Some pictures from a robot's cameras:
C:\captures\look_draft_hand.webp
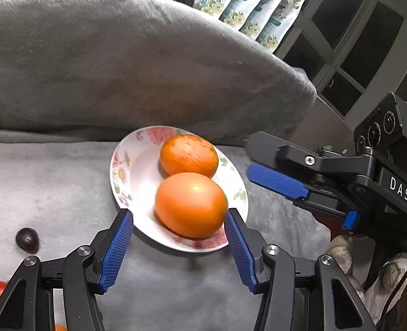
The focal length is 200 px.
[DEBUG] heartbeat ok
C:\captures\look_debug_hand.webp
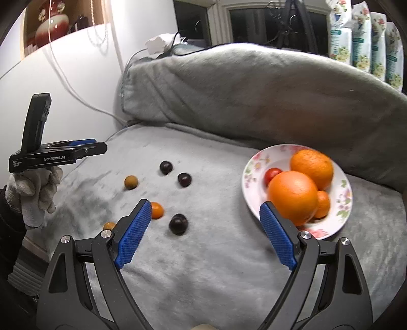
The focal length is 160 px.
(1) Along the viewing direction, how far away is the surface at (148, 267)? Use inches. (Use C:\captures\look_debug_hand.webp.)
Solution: 6.0 inches
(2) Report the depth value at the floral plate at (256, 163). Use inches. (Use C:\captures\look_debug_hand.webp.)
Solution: 9.4 inches
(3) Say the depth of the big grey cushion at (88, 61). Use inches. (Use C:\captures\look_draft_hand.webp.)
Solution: 5.6 inches
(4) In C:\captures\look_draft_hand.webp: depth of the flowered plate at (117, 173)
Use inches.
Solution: 7.4 inches
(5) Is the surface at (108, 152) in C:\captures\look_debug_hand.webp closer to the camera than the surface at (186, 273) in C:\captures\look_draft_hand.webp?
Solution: nope
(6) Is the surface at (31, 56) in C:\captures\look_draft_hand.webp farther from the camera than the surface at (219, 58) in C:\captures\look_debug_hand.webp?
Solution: nope
